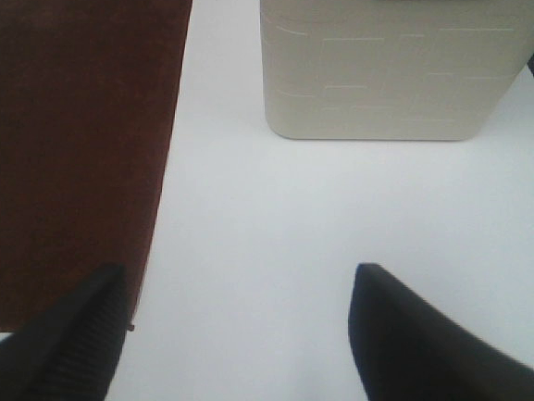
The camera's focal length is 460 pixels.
Query: What's the spacing between the jaw tips and the towel near (53,137)?
Result: 41.1 centimeters
